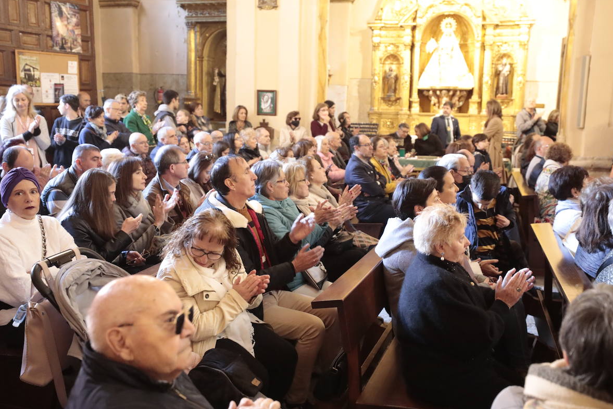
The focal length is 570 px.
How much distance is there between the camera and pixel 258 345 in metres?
2.90

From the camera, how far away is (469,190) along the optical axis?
15.2 ft

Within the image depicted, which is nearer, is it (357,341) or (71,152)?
(357,341)

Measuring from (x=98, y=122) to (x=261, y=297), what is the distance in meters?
4.41

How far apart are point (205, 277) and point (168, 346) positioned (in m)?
1.08

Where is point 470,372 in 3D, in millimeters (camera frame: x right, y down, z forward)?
(712, 730, 2480)

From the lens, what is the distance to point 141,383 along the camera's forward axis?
1525 mm

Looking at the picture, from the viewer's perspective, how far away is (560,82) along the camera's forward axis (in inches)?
416

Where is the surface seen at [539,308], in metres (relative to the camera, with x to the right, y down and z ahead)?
(1.58, 0.71, 3.87)

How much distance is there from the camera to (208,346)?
2.56 m

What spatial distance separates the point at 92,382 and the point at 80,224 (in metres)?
2.15

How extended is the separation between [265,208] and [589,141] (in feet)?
19.3

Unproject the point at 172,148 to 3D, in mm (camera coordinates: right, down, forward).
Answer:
(-1055, -440, 4528)

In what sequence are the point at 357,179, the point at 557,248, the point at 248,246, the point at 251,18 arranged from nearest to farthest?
the point at 248,246, the point at 557,248, the point at 357,179, the point at 251,18

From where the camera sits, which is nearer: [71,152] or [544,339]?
[544,339]

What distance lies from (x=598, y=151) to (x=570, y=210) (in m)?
4.23

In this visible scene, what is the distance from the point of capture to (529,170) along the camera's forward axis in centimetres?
693

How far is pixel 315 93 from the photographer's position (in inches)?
393

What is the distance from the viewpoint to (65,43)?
10.9m

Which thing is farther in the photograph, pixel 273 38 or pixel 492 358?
pixel 273 38

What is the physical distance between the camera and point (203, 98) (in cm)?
1360

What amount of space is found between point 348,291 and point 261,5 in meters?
7.83

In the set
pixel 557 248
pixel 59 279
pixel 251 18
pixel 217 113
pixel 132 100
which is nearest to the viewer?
pixel 59 279
